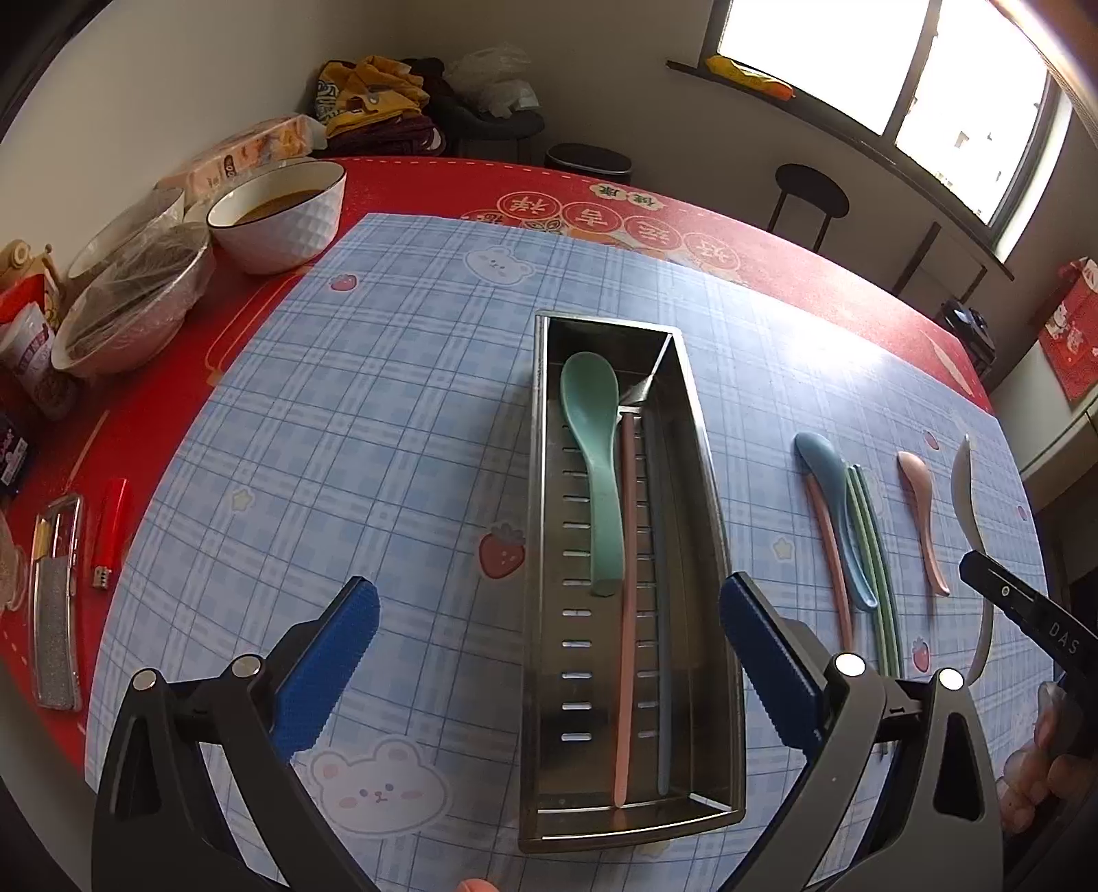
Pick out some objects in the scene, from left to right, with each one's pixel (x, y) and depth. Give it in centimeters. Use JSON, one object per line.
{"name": "white bowl", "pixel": [281, 241], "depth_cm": 28.2}
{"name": "black stool", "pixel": [581, 158], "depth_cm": 90.8}
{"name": "green spoon", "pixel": [589, 390], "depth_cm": 25.5}
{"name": "pink chopstick", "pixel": [628, 459], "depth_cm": 24.6}
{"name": "metal utensil tray", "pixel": [687, 772], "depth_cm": 15.7}
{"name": "black stool", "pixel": [806, 183], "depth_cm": 85.0}
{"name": "pink chopstick", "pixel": [817, 499], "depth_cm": 25.0}
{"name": "blue spoon", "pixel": [822, 459], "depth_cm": 25.5}

